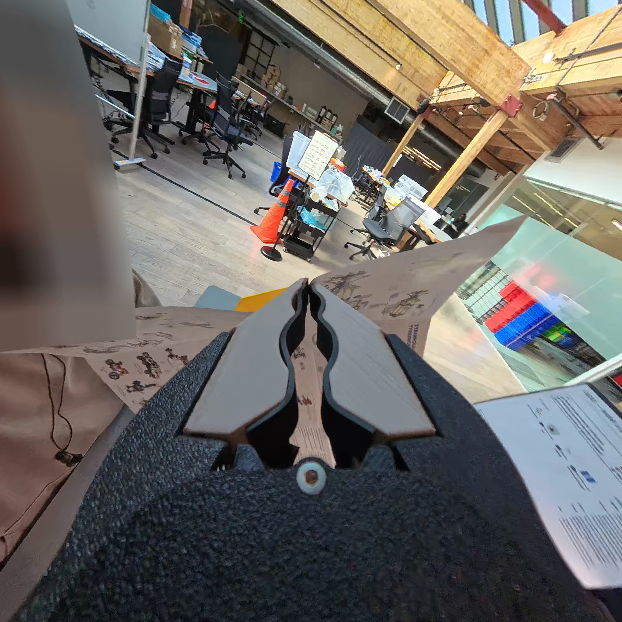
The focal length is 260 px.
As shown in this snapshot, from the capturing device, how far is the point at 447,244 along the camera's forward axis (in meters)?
0.13

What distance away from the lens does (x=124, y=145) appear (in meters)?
3.04

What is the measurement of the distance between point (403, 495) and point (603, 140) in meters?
6.72

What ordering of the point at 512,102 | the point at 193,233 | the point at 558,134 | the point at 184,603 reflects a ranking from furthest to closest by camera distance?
1. the point at 558,134
2. the point at 512,102
3. the point at 193,233
4. the point at 184,603

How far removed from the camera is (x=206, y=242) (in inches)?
97.09

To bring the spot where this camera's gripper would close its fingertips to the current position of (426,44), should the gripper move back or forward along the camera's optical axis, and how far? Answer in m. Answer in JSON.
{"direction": "forward", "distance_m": 3.725}

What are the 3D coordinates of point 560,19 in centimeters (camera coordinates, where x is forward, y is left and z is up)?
(384.8, -368.6, 429.7)

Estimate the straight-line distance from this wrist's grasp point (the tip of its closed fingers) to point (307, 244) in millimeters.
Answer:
3279

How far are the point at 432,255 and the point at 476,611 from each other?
128 millimetres

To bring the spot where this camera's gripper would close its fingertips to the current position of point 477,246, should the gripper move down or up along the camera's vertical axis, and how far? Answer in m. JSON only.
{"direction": "up", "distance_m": 0.019}

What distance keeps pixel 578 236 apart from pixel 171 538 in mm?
5697

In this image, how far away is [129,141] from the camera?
10.449 ft

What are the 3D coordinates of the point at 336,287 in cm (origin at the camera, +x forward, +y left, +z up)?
(15.7, -1.5, 1.4)

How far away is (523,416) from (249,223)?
3.22 m

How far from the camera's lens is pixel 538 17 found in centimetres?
403.1

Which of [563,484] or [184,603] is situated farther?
[563,484]

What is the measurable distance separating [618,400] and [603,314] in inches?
82.43

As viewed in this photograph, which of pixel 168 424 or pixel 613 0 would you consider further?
pixel 613 0

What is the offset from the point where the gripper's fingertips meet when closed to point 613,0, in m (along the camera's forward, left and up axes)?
(3.128, -3.806, 3.885)

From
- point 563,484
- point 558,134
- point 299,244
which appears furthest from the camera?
point 558,134

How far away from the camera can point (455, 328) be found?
4.06 m

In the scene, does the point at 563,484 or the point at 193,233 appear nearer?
the point at 563,484

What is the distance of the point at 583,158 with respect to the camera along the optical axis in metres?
4.27

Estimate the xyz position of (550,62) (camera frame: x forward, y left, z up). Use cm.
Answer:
(376.2, -345.9, 358.5)

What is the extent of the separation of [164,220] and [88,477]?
2.42 m

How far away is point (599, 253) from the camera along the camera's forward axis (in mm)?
3557

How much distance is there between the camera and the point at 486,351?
157.80 inches
